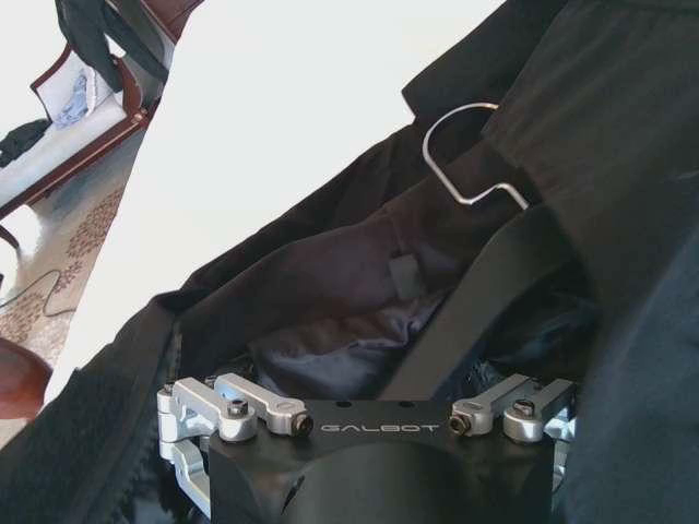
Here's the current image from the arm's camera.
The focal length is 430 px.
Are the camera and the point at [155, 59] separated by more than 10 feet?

No.

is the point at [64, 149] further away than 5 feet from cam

Yes.

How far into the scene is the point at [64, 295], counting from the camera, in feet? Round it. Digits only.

7

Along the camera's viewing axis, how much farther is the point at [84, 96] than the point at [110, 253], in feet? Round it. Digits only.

7

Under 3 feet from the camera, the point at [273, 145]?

Yes.

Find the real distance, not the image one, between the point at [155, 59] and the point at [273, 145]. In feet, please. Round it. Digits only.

8

